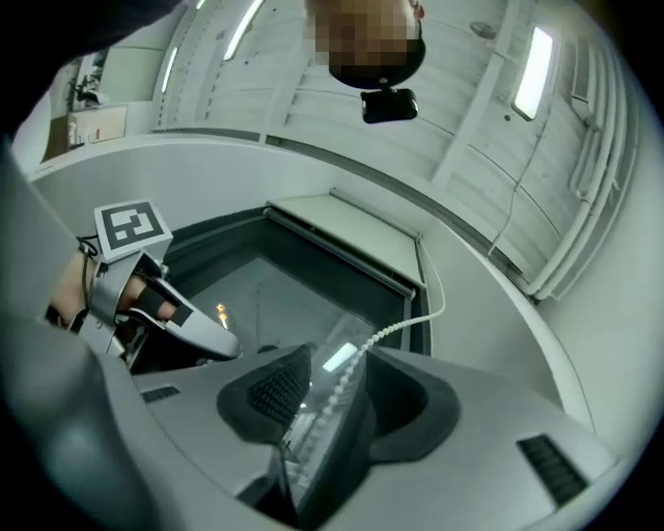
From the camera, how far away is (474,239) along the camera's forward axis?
101.5 cm

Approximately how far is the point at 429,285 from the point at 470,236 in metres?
0.901

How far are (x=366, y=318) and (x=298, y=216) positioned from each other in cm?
51.6

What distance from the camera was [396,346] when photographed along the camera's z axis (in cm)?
37.7

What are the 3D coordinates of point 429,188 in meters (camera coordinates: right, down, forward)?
(0.733, -0.589, 1.018)

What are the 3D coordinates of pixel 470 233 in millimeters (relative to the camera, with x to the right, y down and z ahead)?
(1111, -253, 1015)

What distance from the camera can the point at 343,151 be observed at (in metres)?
1.178

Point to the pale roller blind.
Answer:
[353, 230]

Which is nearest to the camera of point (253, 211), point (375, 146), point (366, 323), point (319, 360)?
point (319, 360)

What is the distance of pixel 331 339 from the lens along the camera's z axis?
0.352 m

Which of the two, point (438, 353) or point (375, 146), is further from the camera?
point (375, 146)

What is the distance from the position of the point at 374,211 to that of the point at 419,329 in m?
0.941

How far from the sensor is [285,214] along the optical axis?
686 mm

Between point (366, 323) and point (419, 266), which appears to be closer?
point (366, 323)

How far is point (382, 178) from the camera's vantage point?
111.8cm

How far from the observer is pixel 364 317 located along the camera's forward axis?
0.439m

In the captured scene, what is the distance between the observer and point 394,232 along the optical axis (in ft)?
3.391

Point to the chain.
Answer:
(390, 330)

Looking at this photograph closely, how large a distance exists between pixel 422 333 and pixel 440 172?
1.184 metres
